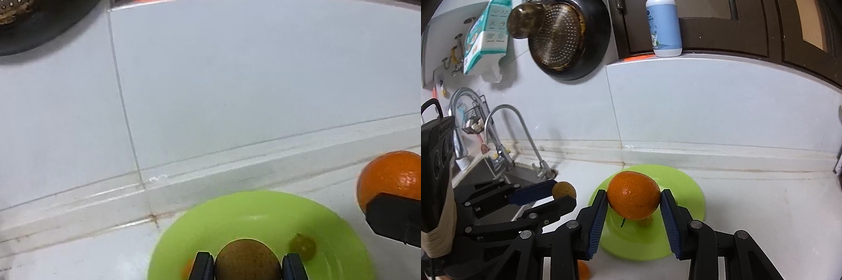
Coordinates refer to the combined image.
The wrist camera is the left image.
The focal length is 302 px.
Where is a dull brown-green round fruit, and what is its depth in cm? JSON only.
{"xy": [247, 267], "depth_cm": 11.1}
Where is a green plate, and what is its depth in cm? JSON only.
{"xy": [342, 245], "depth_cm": 29.9}
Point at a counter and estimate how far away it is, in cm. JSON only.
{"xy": [79, 279], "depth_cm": 28.2}
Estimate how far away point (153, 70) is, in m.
0.274
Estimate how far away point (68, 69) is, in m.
0.236
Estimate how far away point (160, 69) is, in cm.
27.6
